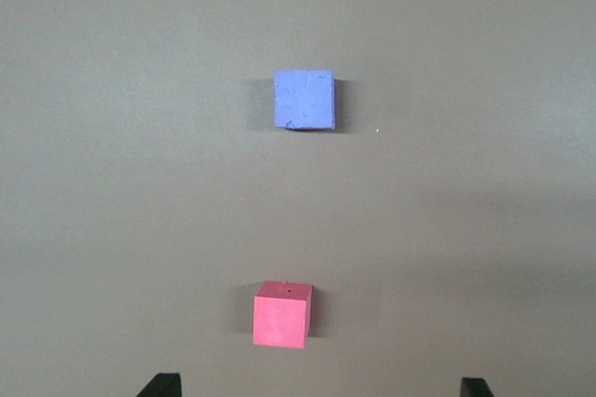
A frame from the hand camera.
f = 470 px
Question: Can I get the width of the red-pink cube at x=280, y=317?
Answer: I'd put it at 2.5 in.

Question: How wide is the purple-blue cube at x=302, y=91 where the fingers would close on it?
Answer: About 2.4 in across.

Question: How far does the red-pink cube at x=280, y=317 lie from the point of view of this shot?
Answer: Depth: 21.3 in.

